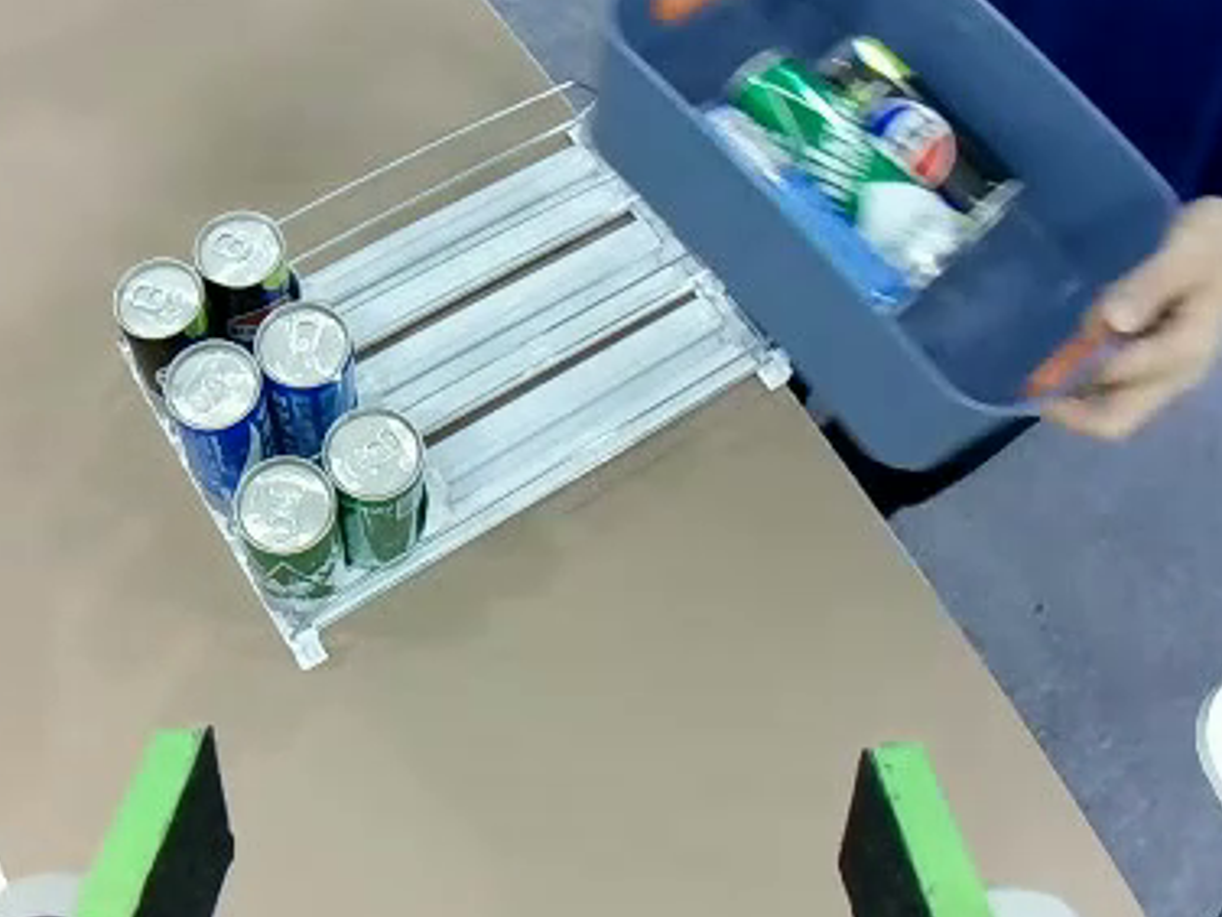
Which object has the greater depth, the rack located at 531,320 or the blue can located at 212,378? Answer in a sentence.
Of the rack located at 531,320 and the blue can located at 212,378, the one with the larger depth is the rack.

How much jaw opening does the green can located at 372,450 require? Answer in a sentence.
The estimated width of the green can located at 372,450 is 0.043 meters.

